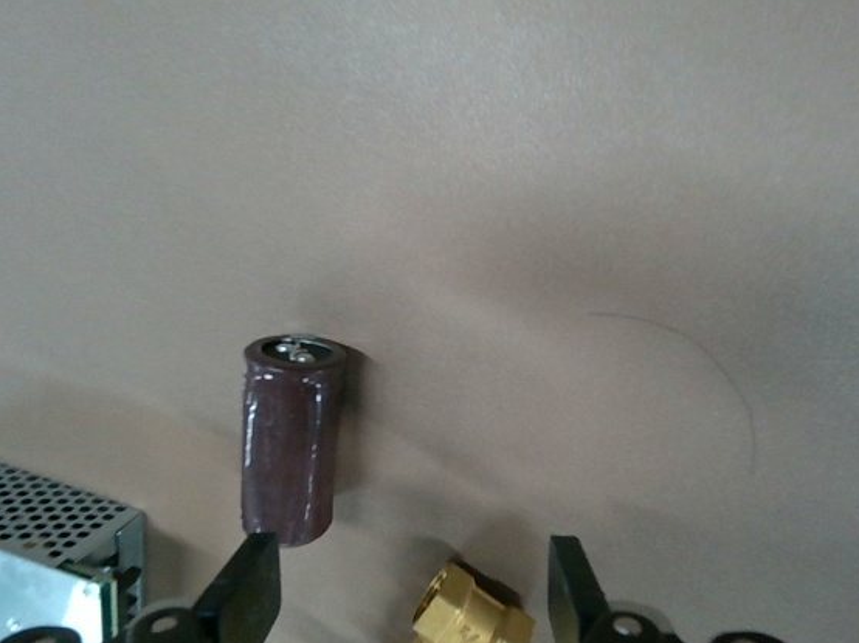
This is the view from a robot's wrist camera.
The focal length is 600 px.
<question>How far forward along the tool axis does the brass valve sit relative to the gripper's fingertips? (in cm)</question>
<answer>Roughly 1.8 cm</answer>
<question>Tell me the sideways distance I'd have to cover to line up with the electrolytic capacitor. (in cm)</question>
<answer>3.7 cm left</answer>
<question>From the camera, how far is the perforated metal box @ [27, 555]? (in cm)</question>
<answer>Roughly 20.2 cm</answer>
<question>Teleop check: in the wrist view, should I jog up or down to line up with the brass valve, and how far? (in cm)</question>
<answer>2.8 cm down</answer>
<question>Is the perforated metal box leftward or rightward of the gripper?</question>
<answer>Left</answer>
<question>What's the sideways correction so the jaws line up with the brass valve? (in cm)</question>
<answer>1.6 cm right</answer>
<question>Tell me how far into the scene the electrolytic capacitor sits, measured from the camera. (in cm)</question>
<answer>Roughly 18.0 cm</answer>
